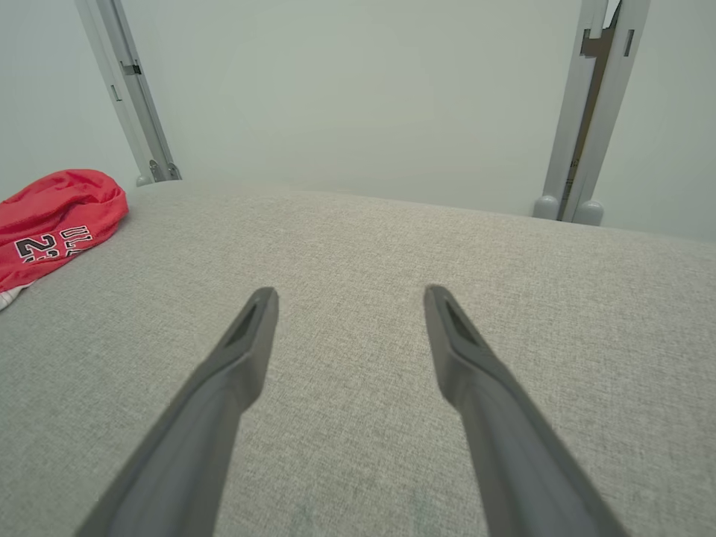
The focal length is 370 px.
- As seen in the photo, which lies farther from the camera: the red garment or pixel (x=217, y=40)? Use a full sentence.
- In this photo, of the red garment and pixel (x=217, y=40), the more distant one is pixel (x=217, y=40).
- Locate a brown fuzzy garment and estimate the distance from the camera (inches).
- This photo doesn't show any brown fuzzy garment.
